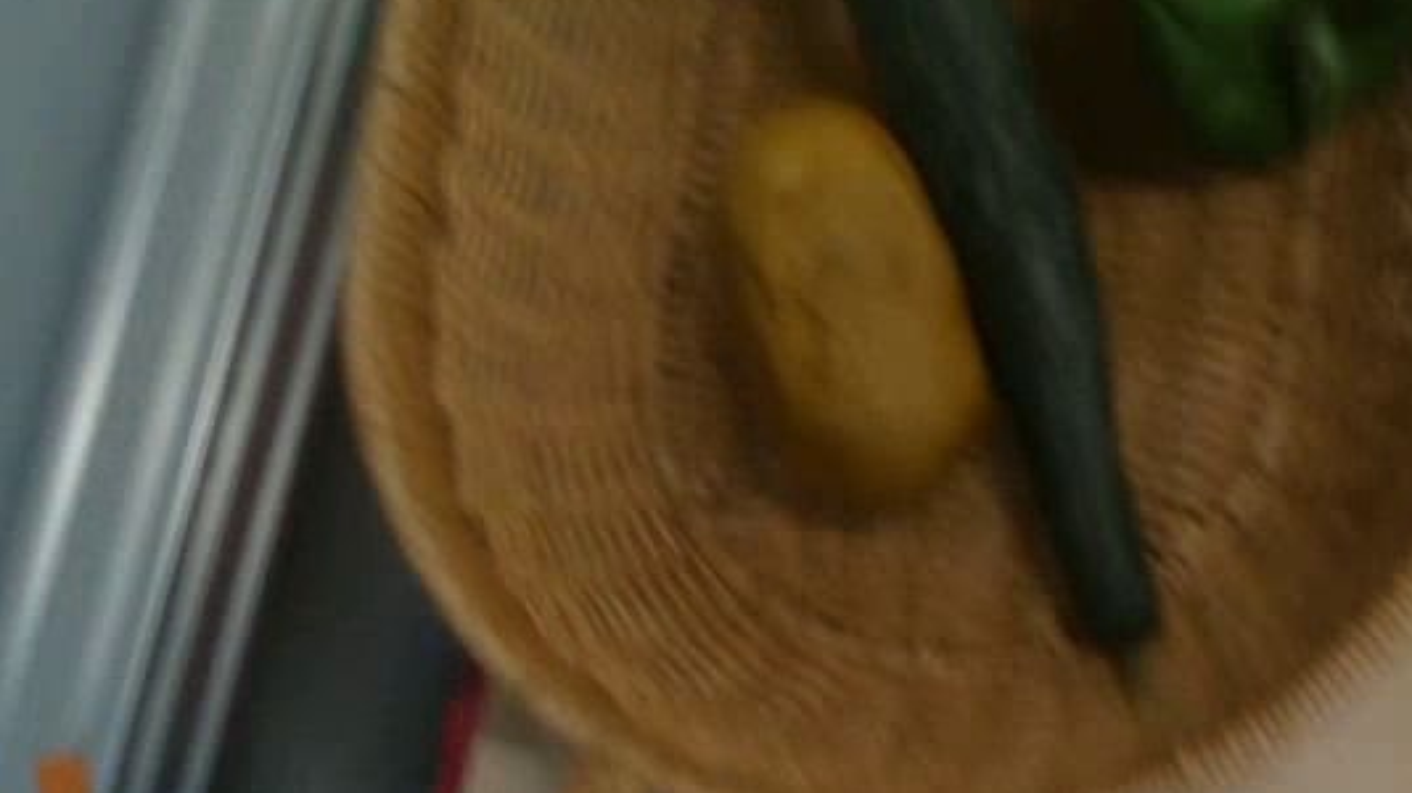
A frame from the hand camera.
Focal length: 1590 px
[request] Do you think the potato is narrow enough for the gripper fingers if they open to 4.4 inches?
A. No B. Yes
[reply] B
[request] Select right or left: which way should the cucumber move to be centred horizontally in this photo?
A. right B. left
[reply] B
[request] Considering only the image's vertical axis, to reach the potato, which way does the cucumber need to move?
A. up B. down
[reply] B
